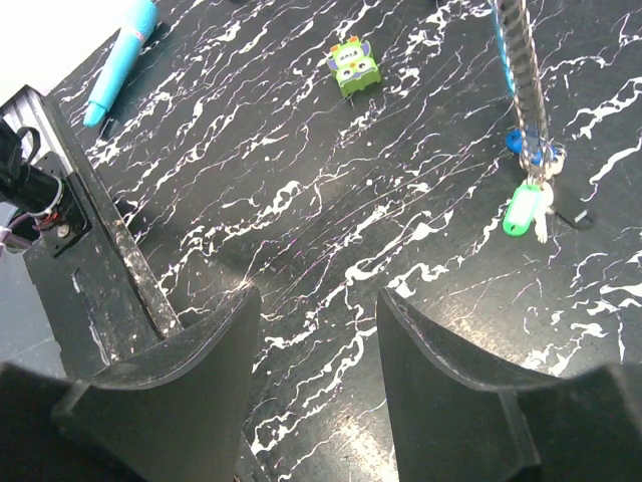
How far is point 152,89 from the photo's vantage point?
23.90 inches

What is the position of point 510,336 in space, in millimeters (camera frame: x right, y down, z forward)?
(155, 76, 322)

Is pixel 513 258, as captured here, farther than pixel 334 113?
No

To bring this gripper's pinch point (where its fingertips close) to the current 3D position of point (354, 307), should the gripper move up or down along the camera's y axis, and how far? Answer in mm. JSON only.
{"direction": "down", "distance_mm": 40}

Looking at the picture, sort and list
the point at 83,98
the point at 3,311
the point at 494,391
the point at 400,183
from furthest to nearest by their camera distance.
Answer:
the point at 83,98, the point at 3,311, the point at 400,183, the point at 494,391

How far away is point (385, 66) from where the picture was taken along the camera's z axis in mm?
470

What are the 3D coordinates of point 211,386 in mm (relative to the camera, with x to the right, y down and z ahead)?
(-24, 30, 84)

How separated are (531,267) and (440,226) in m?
0.086

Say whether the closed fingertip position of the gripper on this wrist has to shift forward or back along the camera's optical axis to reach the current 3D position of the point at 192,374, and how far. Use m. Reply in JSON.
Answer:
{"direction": "back", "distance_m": 0.076}

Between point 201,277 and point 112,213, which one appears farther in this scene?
point 112,213

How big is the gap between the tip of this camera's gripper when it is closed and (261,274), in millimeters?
281

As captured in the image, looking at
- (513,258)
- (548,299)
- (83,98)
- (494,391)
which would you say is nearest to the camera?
(494,391)

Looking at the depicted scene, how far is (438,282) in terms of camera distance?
14.07 inches

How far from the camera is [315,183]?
17.40 inches

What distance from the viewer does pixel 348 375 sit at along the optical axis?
1.163ft

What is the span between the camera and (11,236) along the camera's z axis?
1.936ft

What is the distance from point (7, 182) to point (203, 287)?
30.2 centimetres

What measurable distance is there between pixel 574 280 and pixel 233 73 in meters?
0.492

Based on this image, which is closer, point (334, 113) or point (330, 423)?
point (330, 423)

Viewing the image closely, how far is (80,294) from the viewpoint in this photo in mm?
500

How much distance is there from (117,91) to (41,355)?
0.406 meters

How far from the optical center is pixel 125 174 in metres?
0.556

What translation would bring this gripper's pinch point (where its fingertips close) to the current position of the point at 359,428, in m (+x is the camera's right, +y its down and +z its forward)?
(0.034, 0.137, 0.186)

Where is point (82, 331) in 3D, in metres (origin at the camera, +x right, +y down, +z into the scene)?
(-0.292, 0.106, 0.476)

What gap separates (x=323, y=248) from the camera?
40.9cm

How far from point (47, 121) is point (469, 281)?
735 mm

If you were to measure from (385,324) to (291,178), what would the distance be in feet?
1.142
